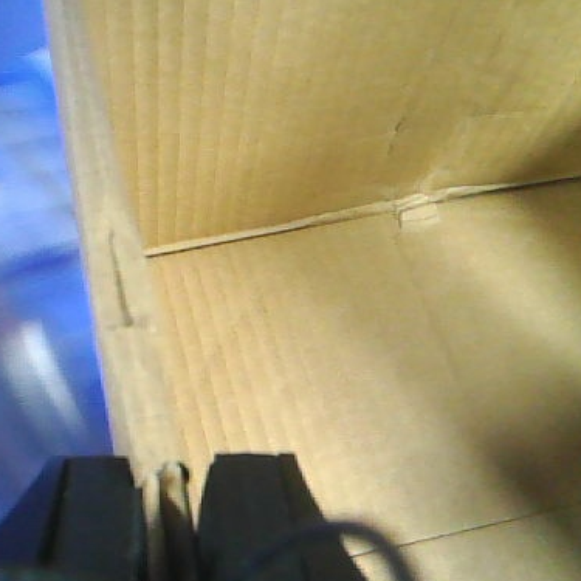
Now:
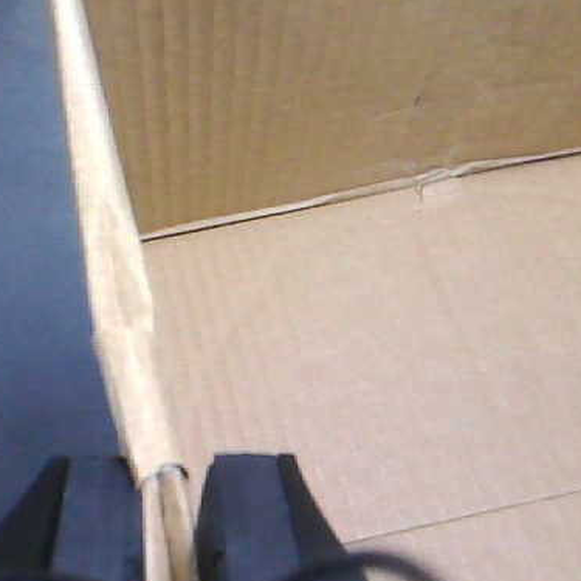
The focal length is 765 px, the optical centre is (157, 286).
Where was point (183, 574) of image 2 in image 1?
moved
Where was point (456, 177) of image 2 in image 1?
[433, 203]
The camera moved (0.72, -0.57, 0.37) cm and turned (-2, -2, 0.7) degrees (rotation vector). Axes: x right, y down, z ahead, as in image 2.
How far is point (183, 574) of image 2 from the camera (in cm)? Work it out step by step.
In image 1: it moved, so can't triangulate
Estimated depth: about 10.0 cm
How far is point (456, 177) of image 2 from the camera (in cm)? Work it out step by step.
In image 1: (433, 203)
Lens distortion: small
With the camera's turn undone = (433, 203) rotated by (2, 2, -0.7) degrees = (464, 171)
Parallax in x = 464 - 456 = 8 px, too small to triangulate
Estimated depth: about 36.3 cm
